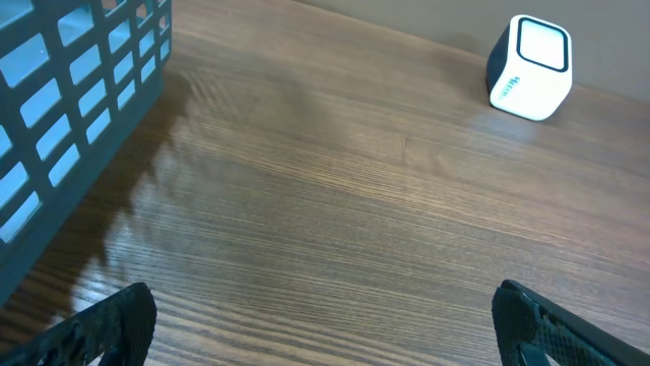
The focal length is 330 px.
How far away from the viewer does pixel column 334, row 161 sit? 31.6 centimeters
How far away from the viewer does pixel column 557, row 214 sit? 33.7 centimeters
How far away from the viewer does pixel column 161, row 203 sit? 24.7 centimeters
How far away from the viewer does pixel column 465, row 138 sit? 38.8 centimeters
